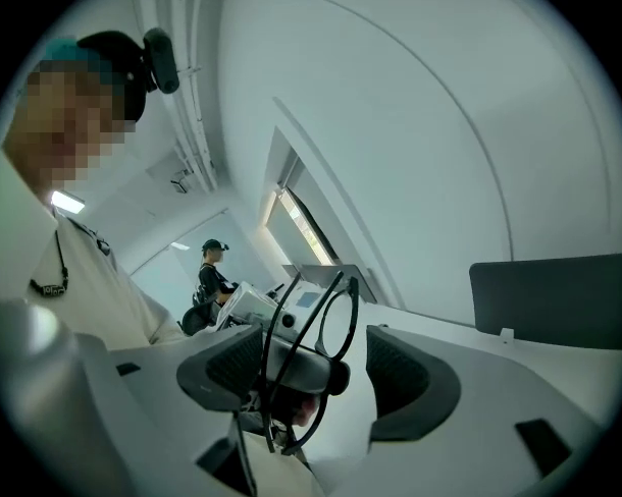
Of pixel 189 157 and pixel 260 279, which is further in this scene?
pixel 260 279

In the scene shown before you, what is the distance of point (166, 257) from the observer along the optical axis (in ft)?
6.44

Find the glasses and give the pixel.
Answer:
[333,321]

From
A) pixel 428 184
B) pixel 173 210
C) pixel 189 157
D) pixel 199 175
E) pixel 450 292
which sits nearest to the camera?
pixel 428 184

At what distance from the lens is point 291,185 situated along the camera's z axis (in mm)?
1252

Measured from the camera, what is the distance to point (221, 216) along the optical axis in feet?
7.74

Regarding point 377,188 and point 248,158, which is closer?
point 377,188

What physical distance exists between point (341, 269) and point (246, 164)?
50.77 inches

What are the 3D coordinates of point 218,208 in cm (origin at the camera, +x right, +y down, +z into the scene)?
(-157.6, -69.2, 235.2)

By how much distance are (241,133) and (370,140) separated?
3.746 feet

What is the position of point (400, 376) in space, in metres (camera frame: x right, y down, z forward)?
(0.049, 0.070, 0.062)

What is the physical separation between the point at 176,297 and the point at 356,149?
9.792 ft

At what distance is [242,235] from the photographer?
2.44 meters

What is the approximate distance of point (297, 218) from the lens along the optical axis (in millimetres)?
1466

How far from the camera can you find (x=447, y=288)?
0.43 metres

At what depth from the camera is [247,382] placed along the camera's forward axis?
0.254 ft

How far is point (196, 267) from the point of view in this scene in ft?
6.98

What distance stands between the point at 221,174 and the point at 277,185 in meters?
1.78
